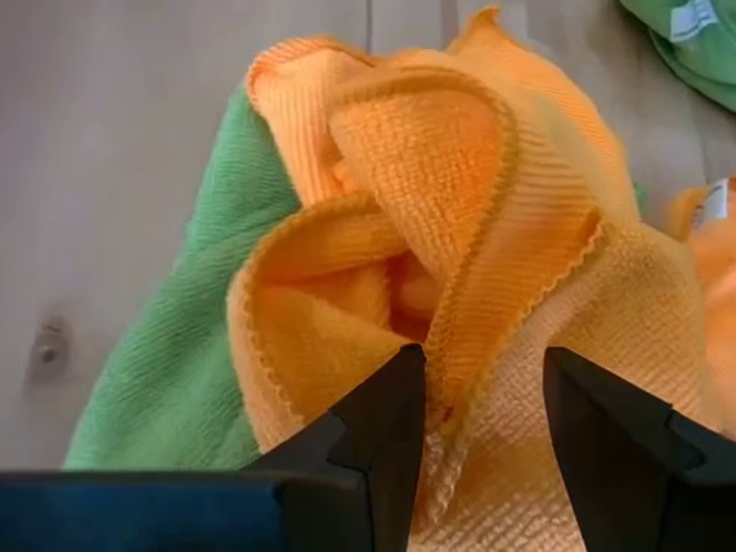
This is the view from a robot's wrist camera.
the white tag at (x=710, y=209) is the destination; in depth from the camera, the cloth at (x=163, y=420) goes farther
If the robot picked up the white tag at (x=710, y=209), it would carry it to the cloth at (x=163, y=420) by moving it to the left in the frame.
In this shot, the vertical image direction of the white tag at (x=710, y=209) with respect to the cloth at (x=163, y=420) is up.
